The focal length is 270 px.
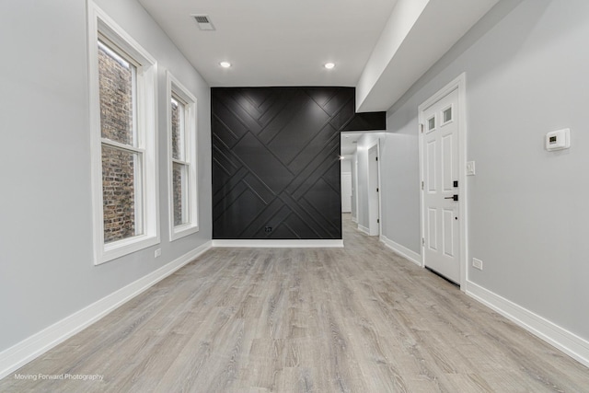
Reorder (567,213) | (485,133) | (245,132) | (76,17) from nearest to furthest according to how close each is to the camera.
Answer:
(567,213) < (76,17) < (485,133) < (245,132)

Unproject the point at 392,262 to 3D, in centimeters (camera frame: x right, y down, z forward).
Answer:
(144, 97, 402)

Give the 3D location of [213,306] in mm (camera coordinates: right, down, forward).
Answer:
(-716, 982, 2438)

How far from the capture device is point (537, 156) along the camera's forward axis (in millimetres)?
1929

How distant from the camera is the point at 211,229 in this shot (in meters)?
5.19

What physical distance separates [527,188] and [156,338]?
287 centimetres

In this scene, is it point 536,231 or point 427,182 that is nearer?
point 536,231

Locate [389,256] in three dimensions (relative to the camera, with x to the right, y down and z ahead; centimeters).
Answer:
(154, 97, 444)

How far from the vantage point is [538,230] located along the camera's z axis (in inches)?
75.9

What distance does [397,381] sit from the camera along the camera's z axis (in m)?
1.45

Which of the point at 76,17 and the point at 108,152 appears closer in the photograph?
the point at 76,17

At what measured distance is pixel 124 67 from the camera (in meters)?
2.87

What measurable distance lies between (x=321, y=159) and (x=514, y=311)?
12.0 ft

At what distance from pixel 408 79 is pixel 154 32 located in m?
3.23

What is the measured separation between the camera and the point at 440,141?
3256mm

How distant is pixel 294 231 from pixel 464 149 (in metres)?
3.19

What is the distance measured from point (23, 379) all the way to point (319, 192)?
171 inches

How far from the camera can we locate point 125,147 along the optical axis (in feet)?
8.83

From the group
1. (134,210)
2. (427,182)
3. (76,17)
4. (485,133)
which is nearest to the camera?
(76,17)

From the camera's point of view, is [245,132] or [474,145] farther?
[245,132]

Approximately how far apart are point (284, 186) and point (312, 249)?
50.6 inches

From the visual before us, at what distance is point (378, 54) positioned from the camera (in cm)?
357

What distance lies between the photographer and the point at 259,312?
231cm
